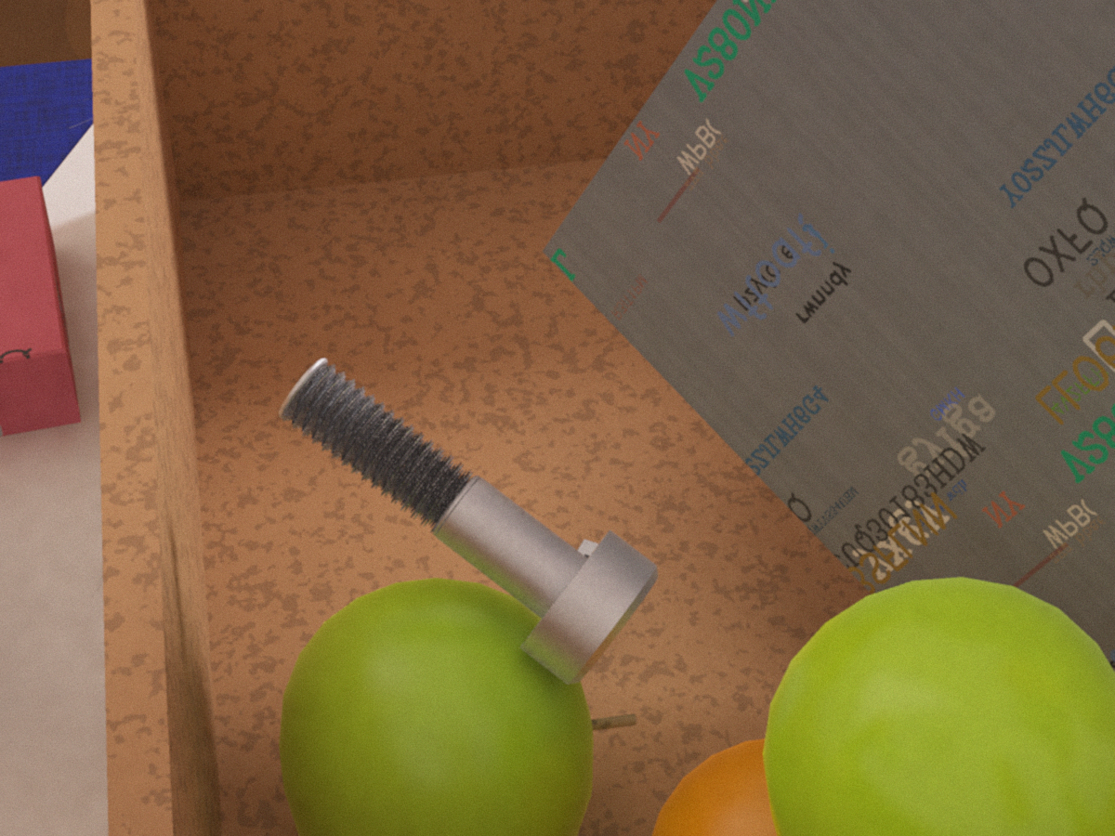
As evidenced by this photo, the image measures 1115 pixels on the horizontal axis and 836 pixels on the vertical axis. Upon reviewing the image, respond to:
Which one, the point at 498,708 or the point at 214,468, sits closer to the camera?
the point at 498,708

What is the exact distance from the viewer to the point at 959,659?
0.35m

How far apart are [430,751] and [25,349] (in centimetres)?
20.3

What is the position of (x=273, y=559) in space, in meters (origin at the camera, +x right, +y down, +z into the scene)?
(-0.073, 0.036, 0.542)

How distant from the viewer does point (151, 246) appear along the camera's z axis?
0.47 metres

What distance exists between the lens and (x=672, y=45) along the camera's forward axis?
2.095 ft

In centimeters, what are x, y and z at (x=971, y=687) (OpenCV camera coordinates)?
(6.9, 4.5, 35.1)

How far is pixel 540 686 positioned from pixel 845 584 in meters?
0.13

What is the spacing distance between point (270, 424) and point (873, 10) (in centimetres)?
23.7

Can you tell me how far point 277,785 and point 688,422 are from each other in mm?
158

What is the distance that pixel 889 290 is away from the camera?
1.416ft

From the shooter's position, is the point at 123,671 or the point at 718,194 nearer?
the point at 123,671

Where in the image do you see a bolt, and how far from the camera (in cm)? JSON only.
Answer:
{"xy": [480, 524], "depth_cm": 42.4}

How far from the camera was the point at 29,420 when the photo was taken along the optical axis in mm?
576

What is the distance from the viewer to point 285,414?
0.43 meters

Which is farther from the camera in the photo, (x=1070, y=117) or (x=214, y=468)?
(x=214, y=468)

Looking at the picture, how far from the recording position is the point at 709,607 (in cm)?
53.1

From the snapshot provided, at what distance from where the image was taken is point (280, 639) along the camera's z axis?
523mm
